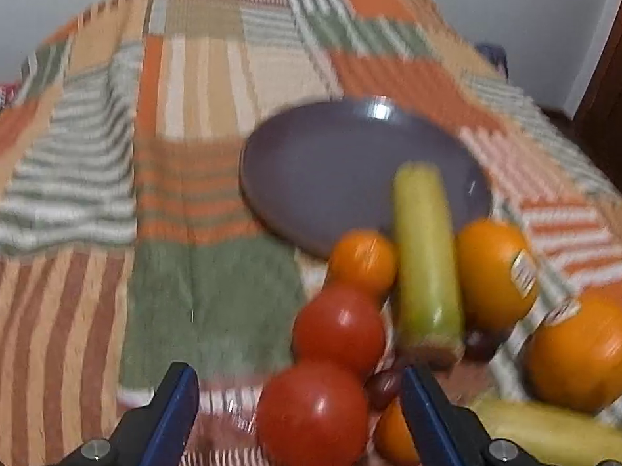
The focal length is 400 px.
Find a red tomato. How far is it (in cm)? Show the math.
Location: (312, 413)
Endpoints: (255, 419), (367, 419)
Apparent size = 367 − 255 = 112 px
True size ≈ 4.5 cm
Distance from the camera = focal length × true size ÷ apparent size = 400 × 4.5 ÷ 112 = 16.1 cm
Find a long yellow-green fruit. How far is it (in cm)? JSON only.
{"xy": [429, 286], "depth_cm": 19.6}
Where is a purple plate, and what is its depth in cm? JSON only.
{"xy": [319, 168], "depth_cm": 31.2}
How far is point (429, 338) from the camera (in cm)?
18.5
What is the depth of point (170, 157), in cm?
30.1
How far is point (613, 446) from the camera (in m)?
0.130
